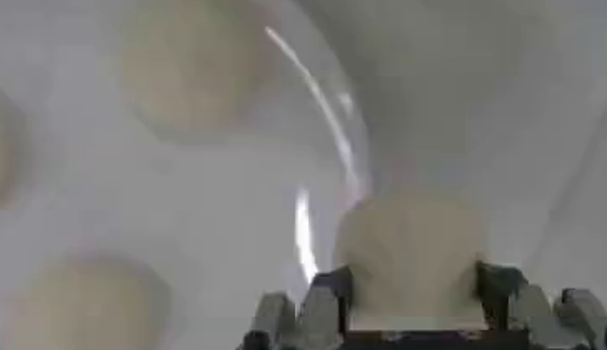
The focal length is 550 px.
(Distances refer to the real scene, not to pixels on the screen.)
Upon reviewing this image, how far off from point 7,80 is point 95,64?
4.7 centimetres

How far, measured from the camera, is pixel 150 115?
13.80 inches

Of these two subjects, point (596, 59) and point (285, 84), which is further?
point (596, 59)

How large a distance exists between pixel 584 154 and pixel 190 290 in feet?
1.031

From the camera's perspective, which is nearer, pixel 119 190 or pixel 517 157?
pixel 119 190

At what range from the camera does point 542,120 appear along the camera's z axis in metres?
0.400

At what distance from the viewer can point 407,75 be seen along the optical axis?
0.377m

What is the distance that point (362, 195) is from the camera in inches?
14.44

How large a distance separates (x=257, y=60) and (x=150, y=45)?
0.063 meters

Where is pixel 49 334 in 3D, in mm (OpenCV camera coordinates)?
(-151, 95, 359)

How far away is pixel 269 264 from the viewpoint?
1.234 feet

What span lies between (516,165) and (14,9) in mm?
342

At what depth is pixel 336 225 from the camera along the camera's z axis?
0.373 m

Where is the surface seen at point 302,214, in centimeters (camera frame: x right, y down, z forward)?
(0.1, 2.6, 37.2)

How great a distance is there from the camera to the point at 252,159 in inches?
14.29

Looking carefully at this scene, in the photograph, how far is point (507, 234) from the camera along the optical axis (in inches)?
16.08

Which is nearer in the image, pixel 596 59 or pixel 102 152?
pixel 102 152

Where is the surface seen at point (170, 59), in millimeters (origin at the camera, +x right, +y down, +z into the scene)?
(-78, -71, 344)

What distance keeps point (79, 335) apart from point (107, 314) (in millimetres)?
20

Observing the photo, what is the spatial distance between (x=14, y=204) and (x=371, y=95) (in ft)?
0.744

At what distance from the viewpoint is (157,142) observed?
0.355m
